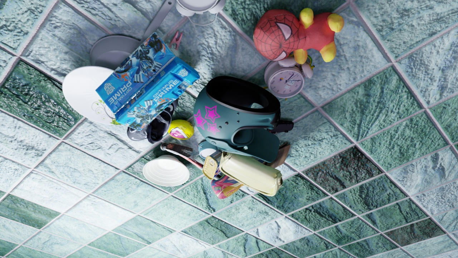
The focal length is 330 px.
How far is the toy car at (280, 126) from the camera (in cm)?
110.1
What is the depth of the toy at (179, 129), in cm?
111.1
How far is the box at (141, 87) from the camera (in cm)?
86.5
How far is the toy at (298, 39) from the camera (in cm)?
81.9
